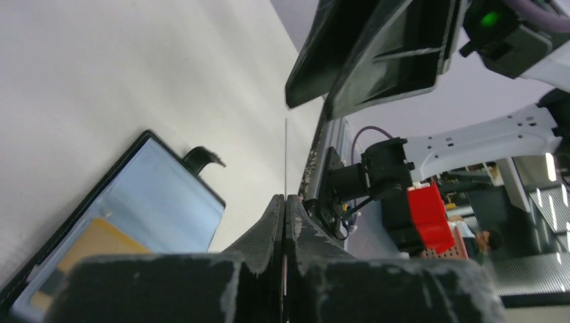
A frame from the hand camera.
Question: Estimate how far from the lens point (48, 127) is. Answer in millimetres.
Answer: approximately 183 mm

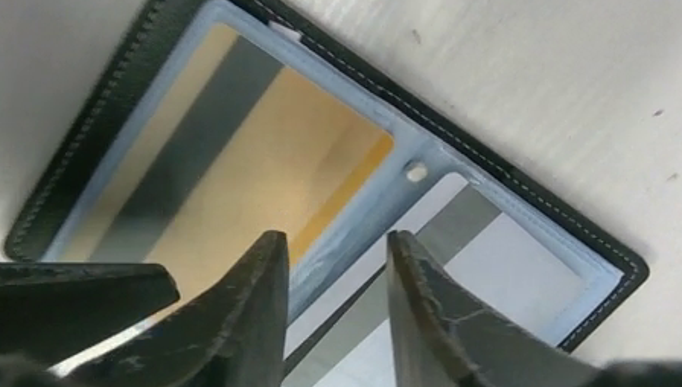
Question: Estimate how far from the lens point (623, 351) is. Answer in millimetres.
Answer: approximately 212 mm

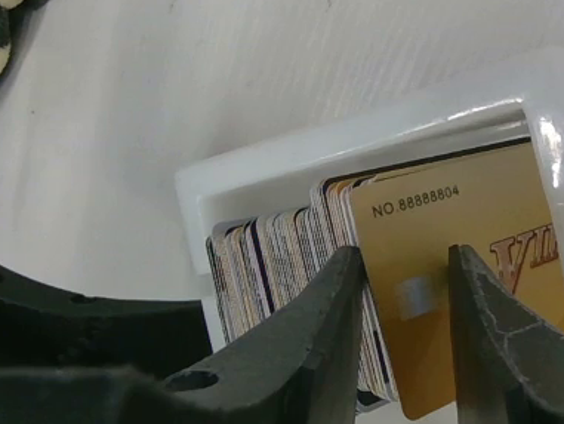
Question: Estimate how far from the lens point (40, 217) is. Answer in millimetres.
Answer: approximately 404 mm

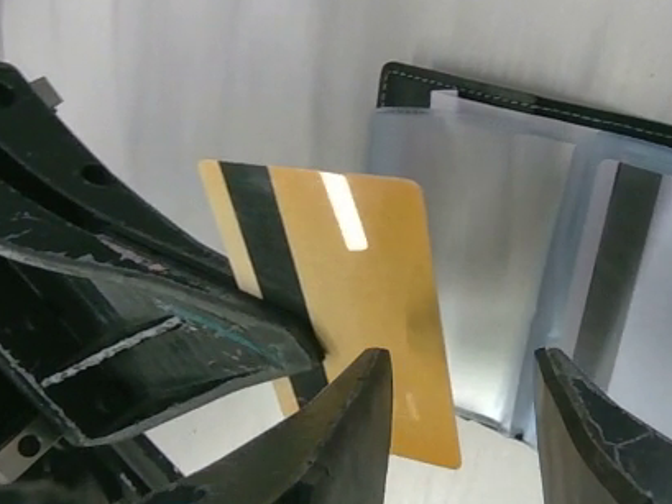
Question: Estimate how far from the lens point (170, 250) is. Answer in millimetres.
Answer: approximately 191 mm

